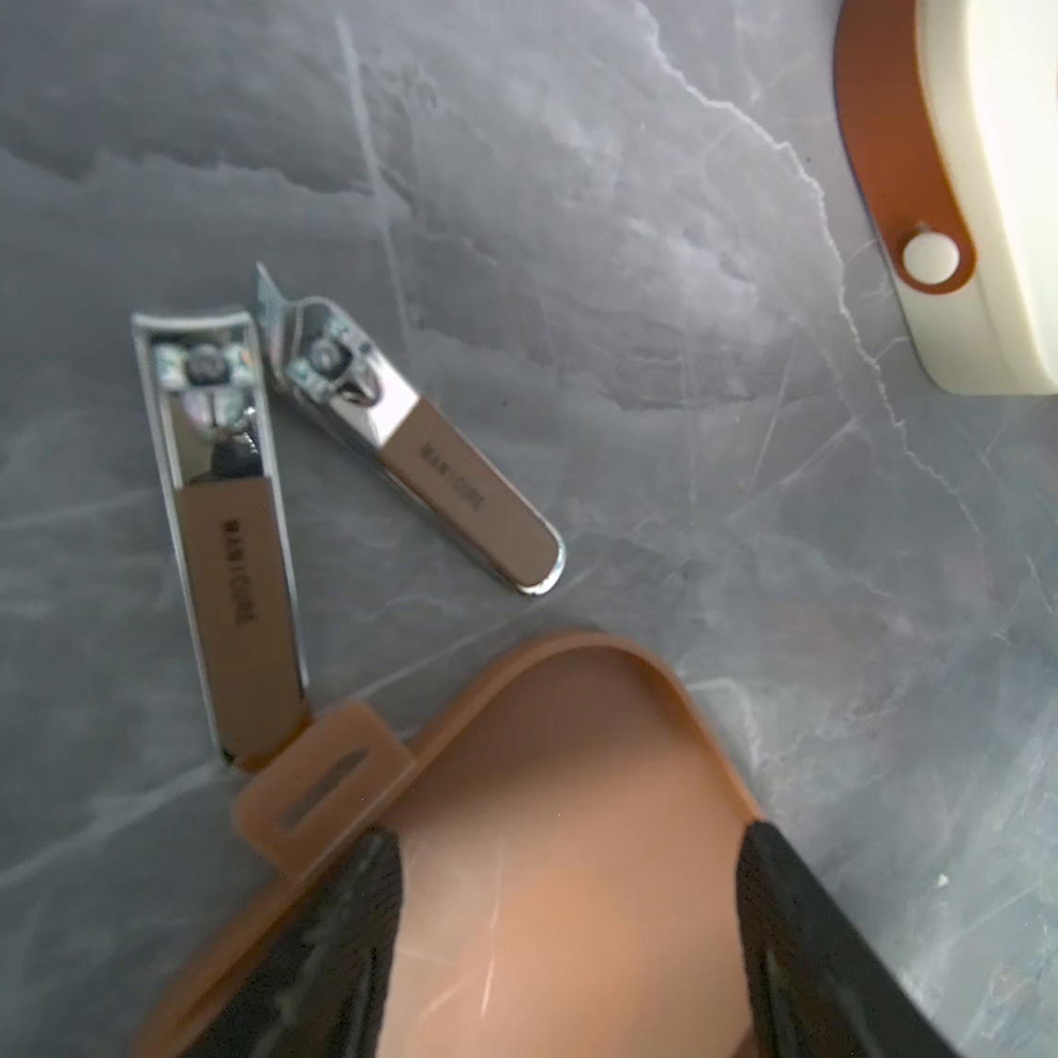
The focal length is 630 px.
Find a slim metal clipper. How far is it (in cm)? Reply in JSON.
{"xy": [331, 371], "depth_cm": 8.2}
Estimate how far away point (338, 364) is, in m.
0.08
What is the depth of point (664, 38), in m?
0.11
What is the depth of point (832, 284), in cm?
14.2
